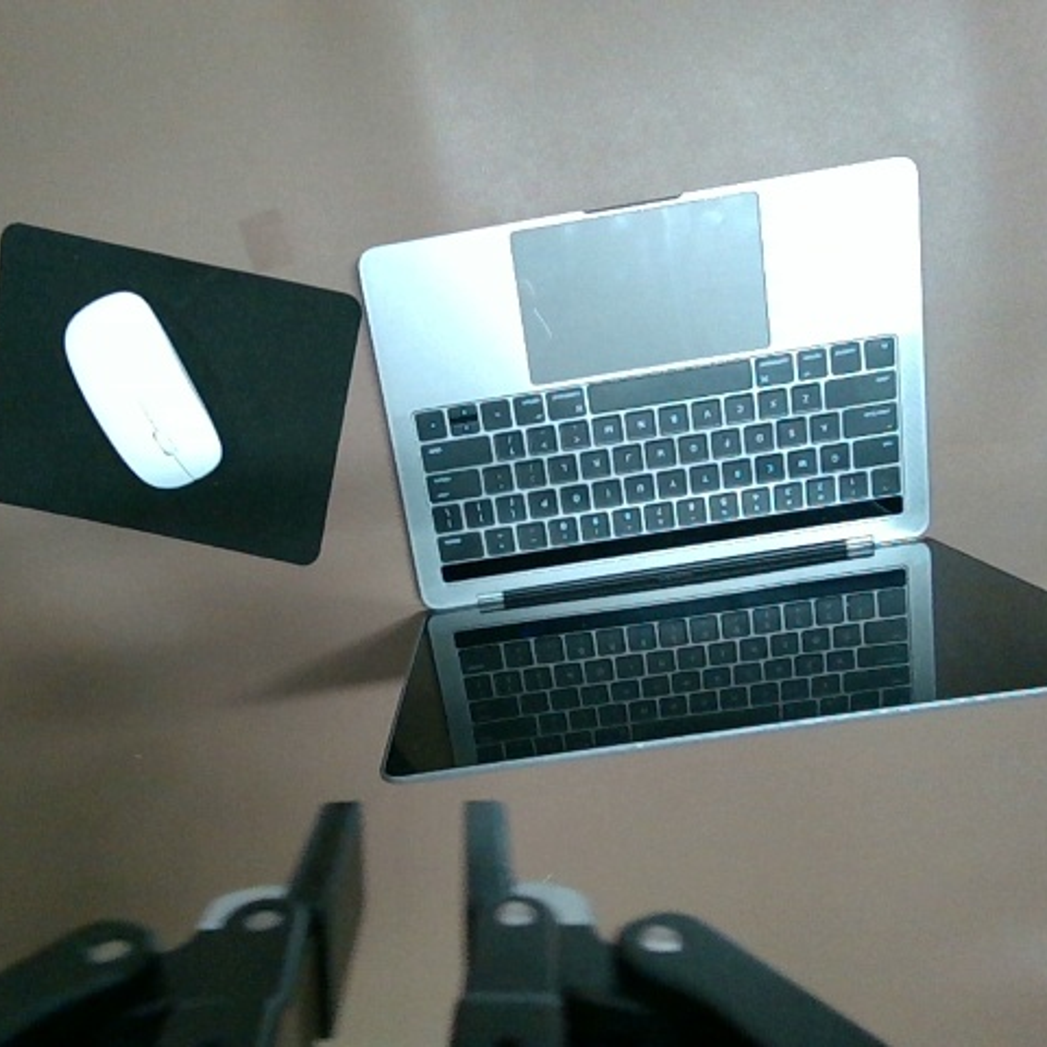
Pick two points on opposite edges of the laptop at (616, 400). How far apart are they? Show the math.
True size ≈ 30.1 cm
Edges: (391, 438), (921, 350)
Size in the image = sqrt((921 - 391)^2 + (438 - 350)^2) = 537 px
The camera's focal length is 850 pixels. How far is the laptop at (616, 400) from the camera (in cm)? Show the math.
Distance from the camera = focal length * true size / size in the image = 850 * 30.1 / 537 = 47.6 cm
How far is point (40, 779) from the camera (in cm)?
55.5
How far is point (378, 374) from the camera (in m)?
0.485
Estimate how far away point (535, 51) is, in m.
0.441
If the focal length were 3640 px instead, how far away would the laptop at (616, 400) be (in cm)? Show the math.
Distance from the camera = focal length * true size / size in the image = 3640 * 30.1 / 537 = 204.0 cm
